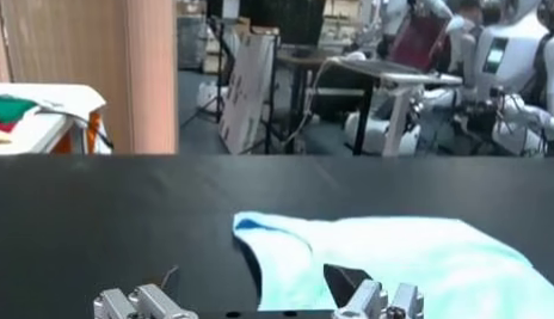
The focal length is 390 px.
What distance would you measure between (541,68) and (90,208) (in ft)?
6.688

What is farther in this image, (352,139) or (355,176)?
(352,139)

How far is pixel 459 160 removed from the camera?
30.61 inches

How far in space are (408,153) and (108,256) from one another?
3.027m

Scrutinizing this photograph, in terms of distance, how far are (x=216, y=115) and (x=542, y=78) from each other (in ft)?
8.298

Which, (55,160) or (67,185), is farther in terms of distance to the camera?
(55,160)

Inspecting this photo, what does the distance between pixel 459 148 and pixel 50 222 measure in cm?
354.1

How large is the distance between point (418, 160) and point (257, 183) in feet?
1.096

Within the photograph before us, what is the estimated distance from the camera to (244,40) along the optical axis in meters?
2.871

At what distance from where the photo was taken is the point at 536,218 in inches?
22.97

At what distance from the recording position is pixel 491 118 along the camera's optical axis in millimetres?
2057

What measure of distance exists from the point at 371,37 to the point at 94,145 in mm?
2463

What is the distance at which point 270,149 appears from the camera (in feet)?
8.516

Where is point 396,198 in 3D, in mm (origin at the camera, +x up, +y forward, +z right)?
(-59, 594, 175)

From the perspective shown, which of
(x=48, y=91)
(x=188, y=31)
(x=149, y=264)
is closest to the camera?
(x=149, y=264)

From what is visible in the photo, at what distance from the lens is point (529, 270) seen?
0.419 meters

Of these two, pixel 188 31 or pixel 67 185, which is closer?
pixel 67 185

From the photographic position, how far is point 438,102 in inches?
86.83

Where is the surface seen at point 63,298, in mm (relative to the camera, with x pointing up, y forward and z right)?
(-126, 332, -195)

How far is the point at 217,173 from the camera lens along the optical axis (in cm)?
61.3

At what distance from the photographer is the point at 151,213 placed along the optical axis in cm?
48.5

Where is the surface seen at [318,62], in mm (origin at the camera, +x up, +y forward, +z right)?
(538, 2262, 223)

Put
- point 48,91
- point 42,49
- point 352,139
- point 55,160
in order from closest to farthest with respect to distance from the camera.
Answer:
point 55,160, point 48,91, point 42,49, point 352,139
